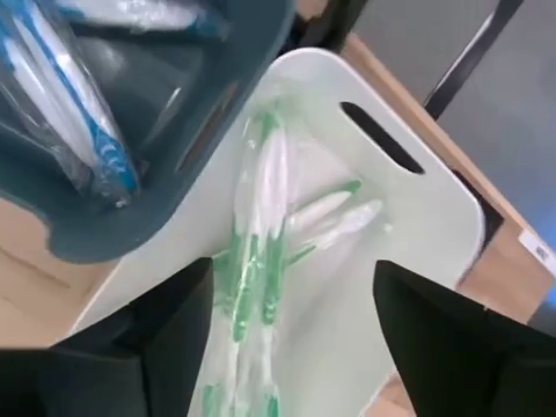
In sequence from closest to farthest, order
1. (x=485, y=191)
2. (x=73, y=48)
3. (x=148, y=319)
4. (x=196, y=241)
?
(x=148, y=319) < (x=73, y=48) < (x=196, y=241) < (x=485, y=191)

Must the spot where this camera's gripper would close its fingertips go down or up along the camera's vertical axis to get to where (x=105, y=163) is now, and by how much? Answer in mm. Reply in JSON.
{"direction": "up", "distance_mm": 39}

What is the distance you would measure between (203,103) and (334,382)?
157mm

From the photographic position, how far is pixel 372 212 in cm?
24.1

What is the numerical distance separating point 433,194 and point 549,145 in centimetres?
166.7

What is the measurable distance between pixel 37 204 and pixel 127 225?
4.1 cm

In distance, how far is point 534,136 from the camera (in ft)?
4.865

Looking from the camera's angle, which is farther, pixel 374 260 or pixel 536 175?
pixel 536 175

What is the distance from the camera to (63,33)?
0.502ft

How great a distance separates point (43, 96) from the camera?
0.154m

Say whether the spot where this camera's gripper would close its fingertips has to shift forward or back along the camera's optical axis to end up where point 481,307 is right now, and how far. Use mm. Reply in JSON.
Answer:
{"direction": "back", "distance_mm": 32}

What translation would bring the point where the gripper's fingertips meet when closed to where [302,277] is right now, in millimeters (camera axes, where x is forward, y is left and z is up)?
(138, -11, -26)

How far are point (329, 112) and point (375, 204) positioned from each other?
76 millimetres

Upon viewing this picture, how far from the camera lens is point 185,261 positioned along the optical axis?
0.221 meters

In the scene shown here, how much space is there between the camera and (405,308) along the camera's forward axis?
88 mm

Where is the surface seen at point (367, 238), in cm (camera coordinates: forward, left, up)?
(24.7, -5.8, -1.9)

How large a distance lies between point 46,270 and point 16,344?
0.150ft

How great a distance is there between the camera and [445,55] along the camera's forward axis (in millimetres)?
1262

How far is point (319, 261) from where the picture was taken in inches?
9.81

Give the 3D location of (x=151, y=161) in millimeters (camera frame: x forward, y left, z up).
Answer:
(190, 65, 24)

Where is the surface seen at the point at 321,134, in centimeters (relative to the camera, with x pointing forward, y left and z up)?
(22.0, -2.5, 4.3)

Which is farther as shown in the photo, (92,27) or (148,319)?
(92,27)

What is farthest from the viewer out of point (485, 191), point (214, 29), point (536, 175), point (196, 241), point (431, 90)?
point (536, 175)

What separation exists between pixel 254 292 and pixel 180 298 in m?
0.121

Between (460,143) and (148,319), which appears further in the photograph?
(460,143)

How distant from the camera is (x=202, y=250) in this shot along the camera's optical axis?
0.731ft

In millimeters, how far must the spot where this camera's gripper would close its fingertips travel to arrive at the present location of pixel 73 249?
79
